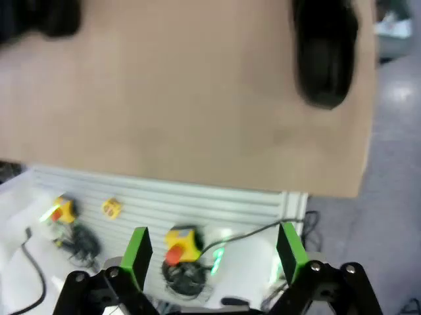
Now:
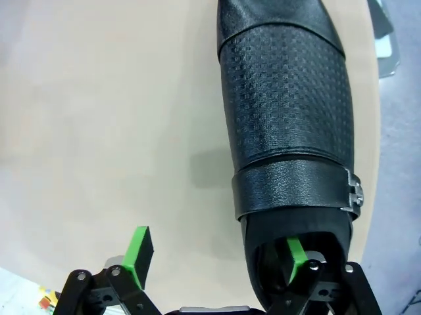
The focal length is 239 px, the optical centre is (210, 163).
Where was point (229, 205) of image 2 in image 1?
[276, 49]
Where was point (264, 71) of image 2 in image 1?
out of view
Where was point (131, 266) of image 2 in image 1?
on the gripper
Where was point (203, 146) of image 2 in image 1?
[265, 9]
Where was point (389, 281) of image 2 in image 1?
[387, 280]
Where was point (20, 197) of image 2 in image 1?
[96, 57]
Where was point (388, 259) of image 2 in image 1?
[390, 254]
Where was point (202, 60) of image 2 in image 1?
out of view
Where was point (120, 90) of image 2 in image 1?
out of view
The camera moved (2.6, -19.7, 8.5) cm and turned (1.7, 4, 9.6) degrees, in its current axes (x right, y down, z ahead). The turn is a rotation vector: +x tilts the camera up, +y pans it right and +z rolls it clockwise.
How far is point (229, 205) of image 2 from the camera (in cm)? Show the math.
Match in image 1: (276, 49)
Lens distortion: too large to triangulate
Depth by eye: about 21.6 cm
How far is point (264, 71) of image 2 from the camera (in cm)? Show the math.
Match in image 1: out of view, so can't triangulate
Depth by eye: about 11.8 cm
